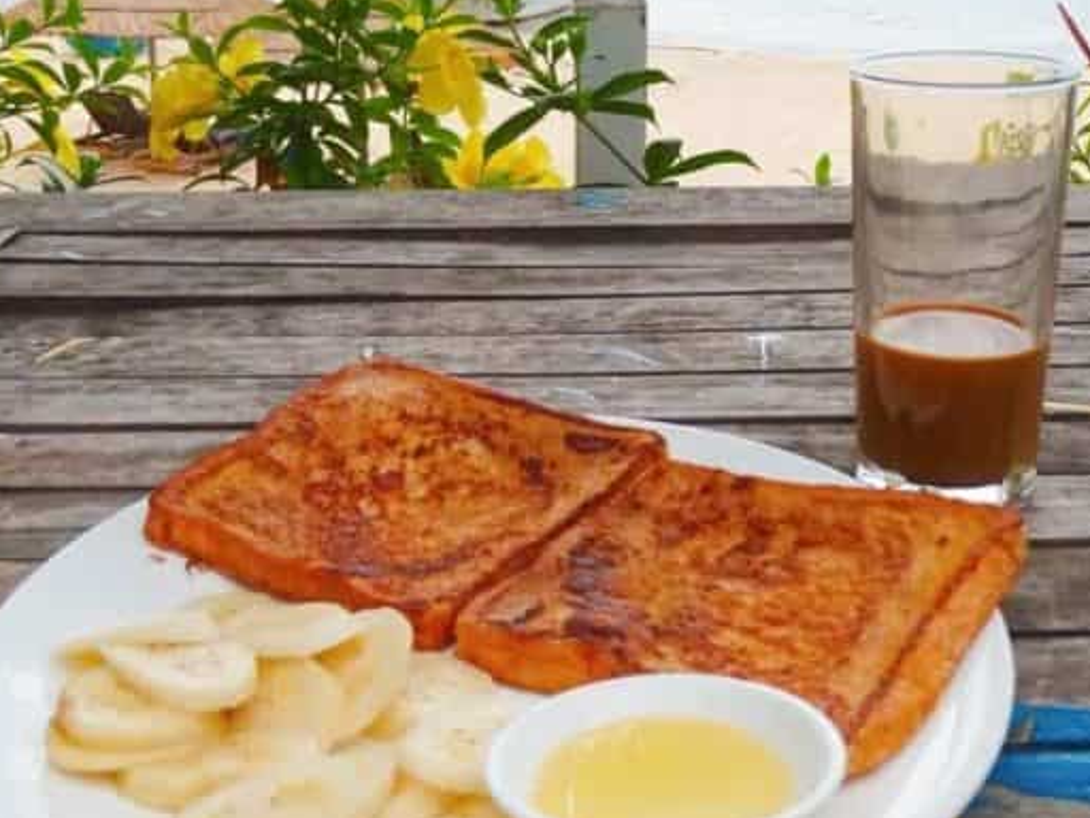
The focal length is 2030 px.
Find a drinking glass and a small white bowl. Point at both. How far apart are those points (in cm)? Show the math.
Drinking glass: at (956, 263), depth ~ 60.6 cm
Small white bowl: at (667, 699), depth ~ 47.6 cm
Gap in the image plane ~ 13.8 cm
Depth gap = 60.6 - 47.6 = 13.0 cm
Straight-line distance = sqrt(gap in the image plane**2 + depth gap**2) = sqrt(13.8**2 + 13.0**2) = 19.0 cm
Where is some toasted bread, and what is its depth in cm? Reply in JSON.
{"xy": [758, 593], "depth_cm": 54.4}
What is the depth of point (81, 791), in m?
0.460
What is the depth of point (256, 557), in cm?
55.5
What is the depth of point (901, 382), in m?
0.618
